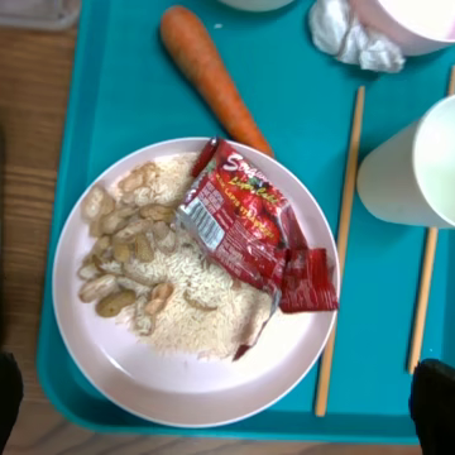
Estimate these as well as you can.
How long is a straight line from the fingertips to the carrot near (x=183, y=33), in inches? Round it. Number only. 9
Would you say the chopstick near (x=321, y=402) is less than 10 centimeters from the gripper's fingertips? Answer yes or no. no
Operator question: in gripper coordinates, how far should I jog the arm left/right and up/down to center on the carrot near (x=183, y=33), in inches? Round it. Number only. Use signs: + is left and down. [1, -3]
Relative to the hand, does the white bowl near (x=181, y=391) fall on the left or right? left
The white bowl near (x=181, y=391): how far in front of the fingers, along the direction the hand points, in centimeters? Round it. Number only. 12
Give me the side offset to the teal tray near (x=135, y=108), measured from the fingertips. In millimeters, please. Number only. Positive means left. 57
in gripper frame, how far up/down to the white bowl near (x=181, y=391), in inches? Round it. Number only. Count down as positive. 6
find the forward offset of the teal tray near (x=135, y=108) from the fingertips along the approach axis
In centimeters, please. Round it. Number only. 22
